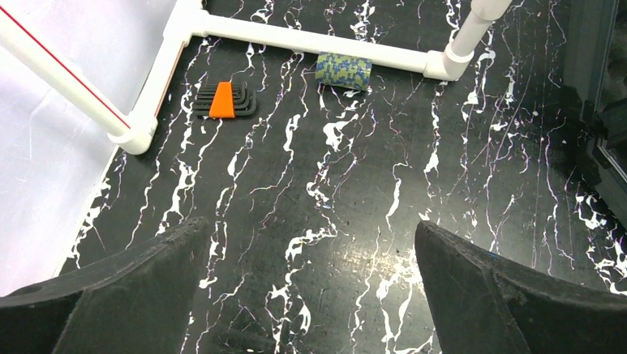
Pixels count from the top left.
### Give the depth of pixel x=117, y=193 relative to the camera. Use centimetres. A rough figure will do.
42 cm

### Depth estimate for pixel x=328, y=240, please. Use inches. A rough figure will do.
16 in

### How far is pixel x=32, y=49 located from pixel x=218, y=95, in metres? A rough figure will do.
0.22 m

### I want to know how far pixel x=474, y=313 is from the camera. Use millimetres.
94 mm

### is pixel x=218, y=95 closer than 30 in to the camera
Yes

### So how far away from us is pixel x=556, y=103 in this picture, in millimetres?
449 mm

